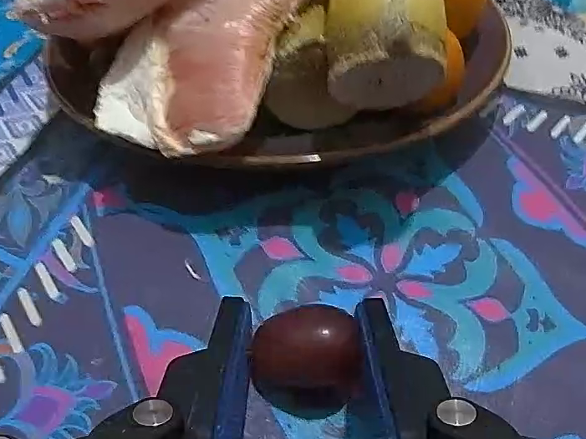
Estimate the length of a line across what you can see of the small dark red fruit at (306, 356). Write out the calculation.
Physical span ~ 2.0 cm
Edge pixels: (304, 306), (308, 390)
Span in pixels = sqrt((308 - 304)**2 + (390 - 306)**2) = 84 px
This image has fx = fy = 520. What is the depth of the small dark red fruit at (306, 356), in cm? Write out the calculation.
Distance from the camera = focal length * physical span / span in pixels = 520 * 2.0 / 84 = 12.4 cm
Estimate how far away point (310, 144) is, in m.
0.153
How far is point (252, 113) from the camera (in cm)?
13.7
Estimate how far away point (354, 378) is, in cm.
11.6
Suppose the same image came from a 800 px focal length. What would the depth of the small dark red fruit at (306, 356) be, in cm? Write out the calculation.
Distance from the camera = focal length * physical span / span in pixels = 800 * 2.0 / 84 = 19.0 cm
